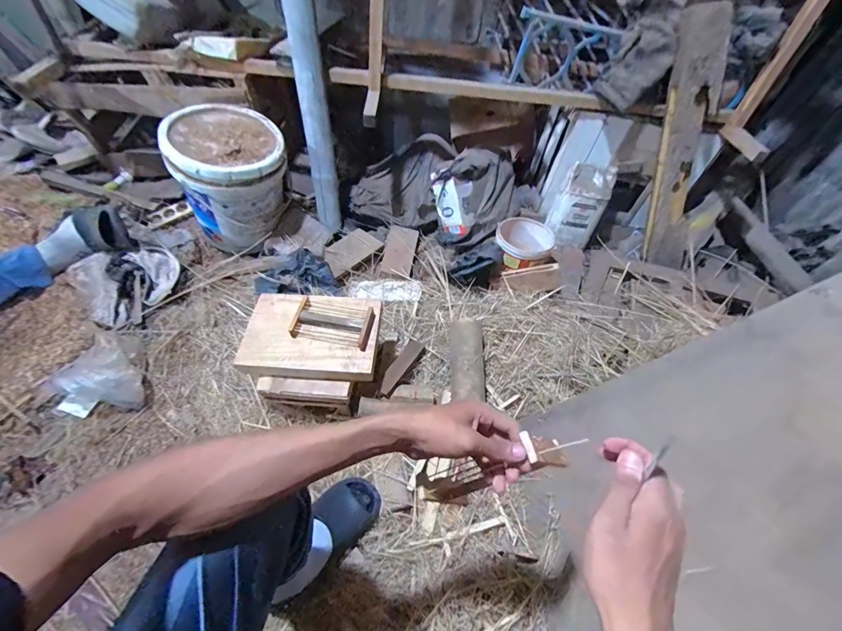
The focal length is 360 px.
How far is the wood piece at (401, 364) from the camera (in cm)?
92.3
